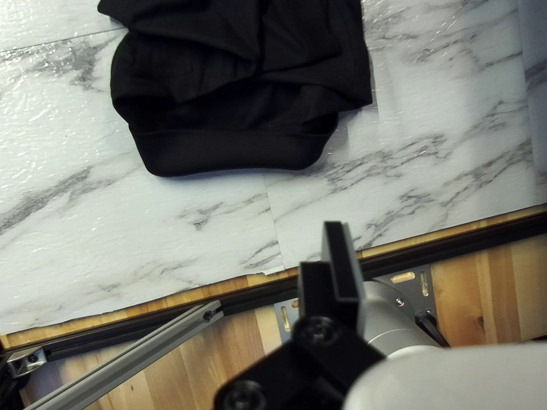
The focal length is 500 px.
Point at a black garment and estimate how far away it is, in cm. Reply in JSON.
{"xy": [240, 60], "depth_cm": 48.0}
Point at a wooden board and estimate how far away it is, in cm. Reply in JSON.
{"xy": [520, 290], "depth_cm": 61.1}
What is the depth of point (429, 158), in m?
0.556
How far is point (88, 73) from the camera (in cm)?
48.5
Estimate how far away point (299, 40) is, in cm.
48.4
